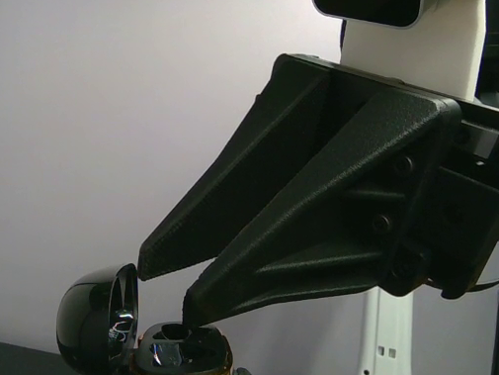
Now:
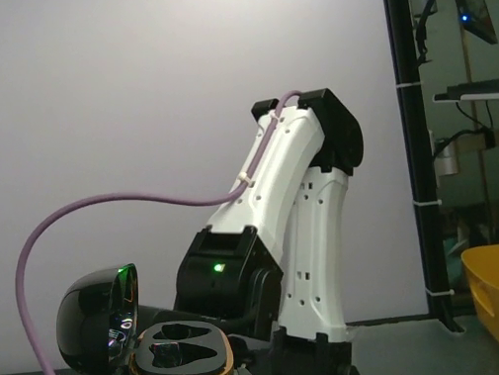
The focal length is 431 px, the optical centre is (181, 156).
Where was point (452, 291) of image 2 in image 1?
out of view
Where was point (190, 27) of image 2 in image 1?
[300, 47]
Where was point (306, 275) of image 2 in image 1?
[390, 352]
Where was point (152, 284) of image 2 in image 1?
hidden
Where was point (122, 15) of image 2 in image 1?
[232, 19]
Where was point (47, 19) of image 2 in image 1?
[155, 6]
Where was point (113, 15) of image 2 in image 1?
[223, 17]
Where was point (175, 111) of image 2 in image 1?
hidden
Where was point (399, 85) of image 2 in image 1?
out of view
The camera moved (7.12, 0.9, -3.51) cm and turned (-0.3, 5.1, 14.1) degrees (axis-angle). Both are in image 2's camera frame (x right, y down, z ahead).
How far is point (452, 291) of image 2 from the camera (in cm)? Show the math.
Same point in image 1: out of view, so can't triangulate
Depth by eye: about 73.1 cm
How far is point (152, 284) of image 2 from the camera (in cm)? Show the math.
Same point in image 1: hidden, so can't triangulate
Depth by eye: about 82.0 cm
